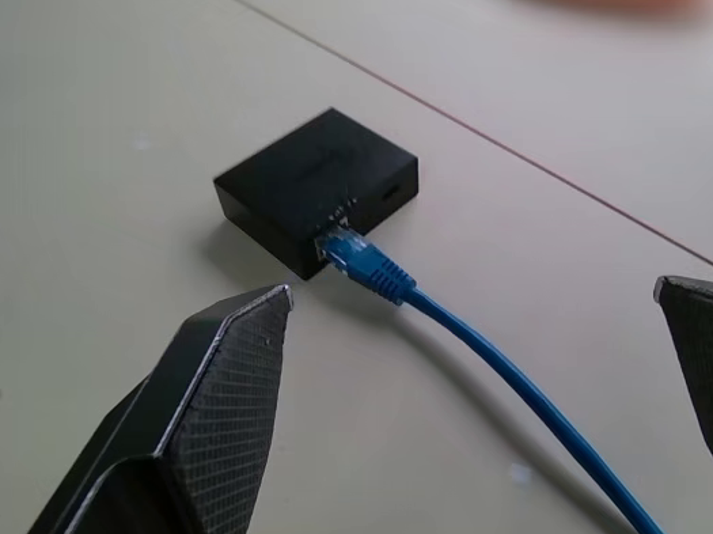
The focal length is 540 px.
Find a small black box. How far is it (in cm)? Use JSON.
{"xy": [333, 171], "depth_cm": 18.2}
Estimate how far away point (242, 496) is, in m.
0.07
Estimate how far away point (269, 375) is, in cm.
9.0
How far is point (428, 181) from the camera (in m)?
0.21
